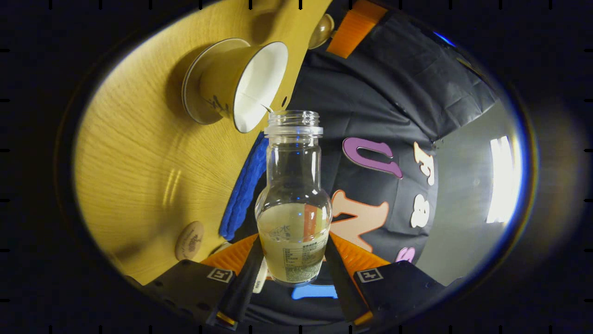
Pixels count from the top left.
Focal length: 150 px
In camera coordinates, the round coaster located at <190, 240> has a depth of 168 mm.
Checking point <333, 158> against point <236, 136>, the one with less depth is point <236, 136>.
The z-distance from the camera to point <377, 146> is 762 mm.
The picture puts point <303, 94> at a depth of 792 mm.
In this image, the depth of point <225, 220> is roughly 348 mm.
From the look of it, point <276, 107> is 486 mm from the camera.
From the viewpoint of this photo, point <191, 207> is 179 mm away.
